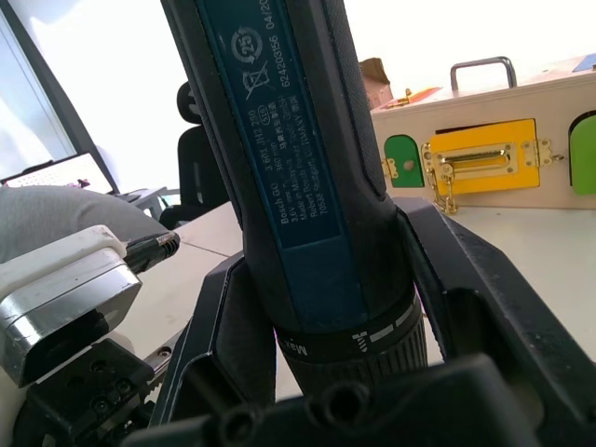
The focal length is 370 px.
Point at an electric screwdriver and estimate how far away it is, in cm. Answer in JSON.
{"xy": [272, 64], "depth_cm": 6.3}
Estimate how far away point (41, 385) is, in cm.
12.0
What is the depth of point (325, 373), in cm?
8.0
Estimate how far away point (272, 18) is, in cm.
6.1
